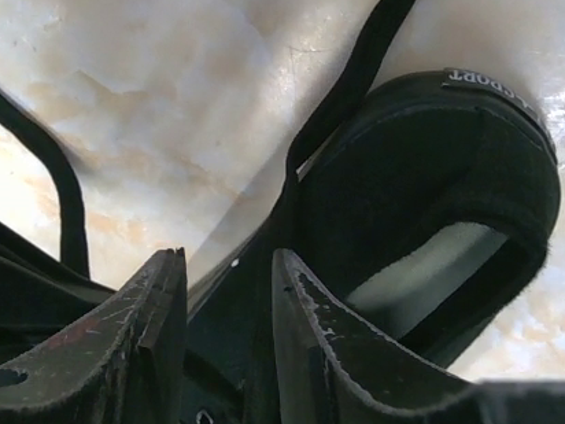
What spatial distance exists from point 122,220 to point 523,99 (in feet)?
0.50

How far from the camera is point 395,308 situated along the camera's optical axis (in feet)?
0.57

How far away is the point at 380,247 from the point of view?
0.16 m

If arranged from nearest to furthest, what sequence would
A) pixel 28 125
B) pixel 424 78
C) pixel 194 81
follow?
1. pixel 424 78
2. pixel 194 81
3. pixel 28 125

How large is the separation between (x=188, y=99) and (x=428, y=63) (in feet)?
0.27

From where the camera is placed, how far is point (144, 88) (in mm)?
207

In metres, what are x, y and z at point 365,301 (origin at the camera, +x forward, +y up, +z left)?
(0.175, -0.025, -0.023)

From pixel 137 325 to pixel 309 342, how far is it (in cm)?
2.8

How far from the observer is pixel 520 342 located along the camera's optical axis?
0.22m

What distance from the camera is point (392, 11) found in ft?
0.56

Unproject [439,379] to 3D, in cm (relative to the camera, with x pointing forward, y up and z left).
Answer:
(7.5, -2.0, -1.9)

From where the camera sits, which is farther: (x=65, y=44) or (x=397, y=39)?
(x=65, y=44)

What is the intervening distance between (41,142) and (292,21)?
11.4 centimetres

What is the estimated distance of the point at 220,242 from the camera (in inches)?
9.08

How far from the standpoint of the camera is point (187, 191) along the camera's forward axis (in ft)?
0.73

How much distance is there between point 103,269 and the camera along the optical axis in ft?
0.84

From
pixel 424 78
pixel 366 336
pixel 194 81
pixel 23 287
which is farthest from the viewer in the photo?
pixel 194 81

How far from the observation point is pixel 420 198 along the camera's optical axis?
156 mm

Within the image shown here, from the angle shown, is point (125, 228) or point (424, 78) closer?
point (424, 78)

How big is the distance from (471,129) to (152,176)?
0.12m

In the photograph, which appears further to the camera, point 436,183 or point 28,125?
point 28,125

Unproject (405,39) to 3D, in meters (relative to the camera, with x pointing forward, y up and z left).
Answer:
(0.176, 0.051, -0.036)

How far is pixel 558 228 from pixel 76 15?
175mm
